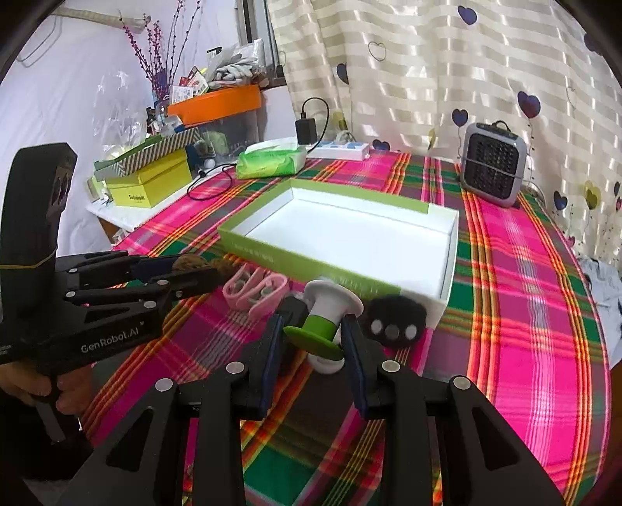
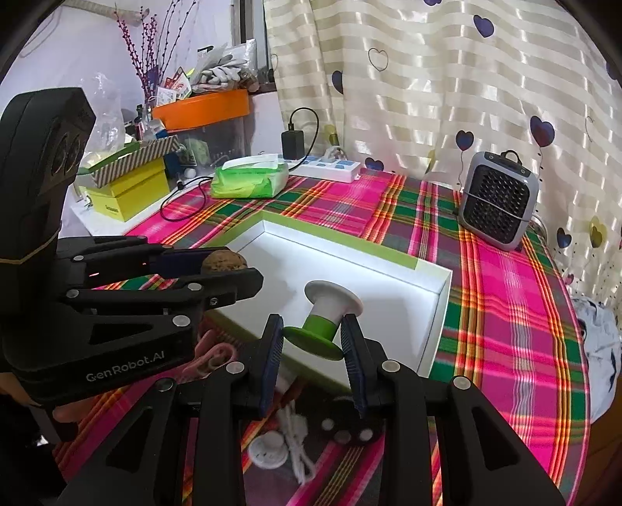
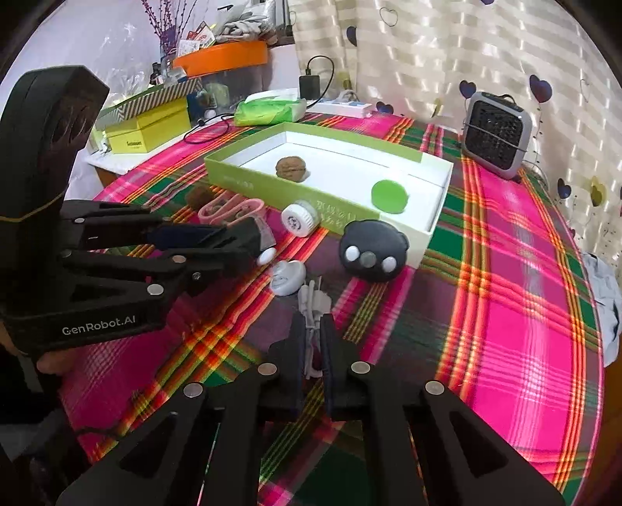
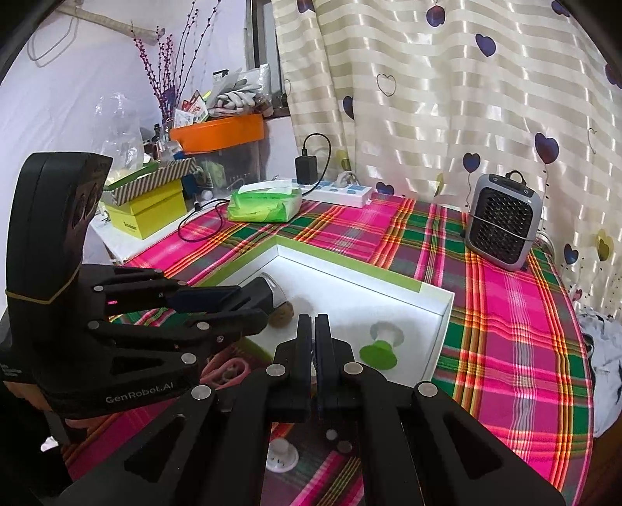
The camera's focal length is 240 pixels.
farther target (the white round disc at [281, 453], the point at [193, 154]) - the point at [193, 154]
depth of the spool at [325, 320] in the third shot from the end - 11.5 cm
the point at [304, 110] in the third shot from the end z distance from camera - 49.1 cm
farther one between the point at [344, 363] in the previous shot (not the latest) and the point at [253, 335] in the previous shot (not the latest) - the point at [253, 335] in the previous shot (not the latest)
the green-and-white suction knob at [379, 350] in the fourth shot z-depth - 17.9 cm
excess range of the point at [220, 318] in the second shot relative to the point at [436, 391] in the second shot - 11.9 cm
